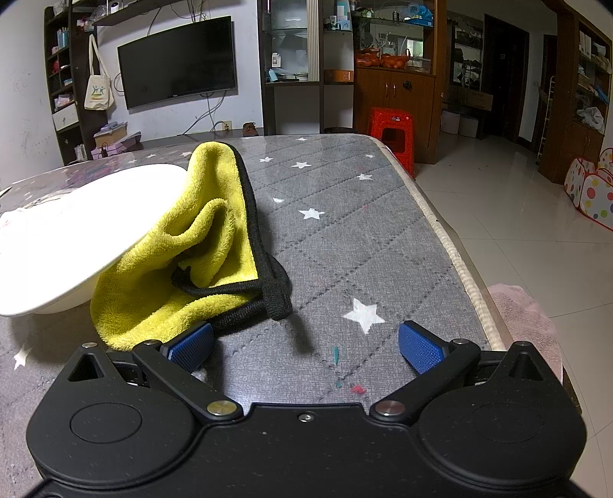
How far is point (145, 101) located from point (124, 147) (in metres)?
0.431

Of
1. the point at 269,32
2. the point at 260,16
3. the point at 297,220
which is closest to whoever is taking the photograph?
the point at 297,220

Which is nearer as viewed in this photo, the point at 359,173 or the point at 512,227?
the point at 359,173

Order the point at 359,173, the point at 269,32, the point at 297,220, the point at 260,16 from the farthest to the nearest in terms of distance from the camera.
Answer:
the point at 269,32 > the point at 260,16 > the point at 359,173 > the point at 297,220

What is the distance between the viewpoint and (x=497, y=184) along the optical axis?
205.5 cm

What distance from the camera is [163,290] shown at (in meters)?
0.160

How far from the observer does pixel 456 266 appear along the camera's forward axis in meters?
0.197

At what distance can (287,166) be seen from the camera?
36.6 centimetres

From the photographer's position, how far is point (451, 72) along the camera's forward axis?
2.981 meters

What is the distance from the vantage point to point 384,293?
0.180 meters

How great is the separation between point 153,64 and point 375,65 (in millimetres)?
1776

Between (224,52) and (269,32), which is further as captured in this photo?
(224,52)

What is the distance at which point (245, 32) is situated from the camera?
5.399ft

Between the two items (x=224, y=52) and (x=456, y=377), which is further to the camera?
(x=224, y=52)

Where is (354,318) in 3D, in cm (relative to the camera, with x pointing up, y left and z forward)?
(-3.8, -2.8, 16.4)

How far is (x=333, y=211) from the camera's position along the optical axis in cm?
26.8

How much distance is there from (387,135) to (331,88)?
1.765 feet

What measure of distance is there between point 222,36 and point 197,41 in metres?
0.196

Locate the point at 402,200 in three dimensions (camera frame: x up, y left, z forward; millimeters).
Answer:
(55, -101, 284)

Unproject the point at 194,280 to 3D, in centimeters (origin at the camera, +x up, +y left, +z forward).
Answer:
(-1.7, 6.8, 16.7)

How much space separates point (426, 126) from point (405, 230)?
2270 millimetres

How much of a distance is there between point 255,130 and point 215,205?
1.822m

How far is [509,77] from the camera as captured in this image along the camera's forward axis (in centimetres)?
297.1
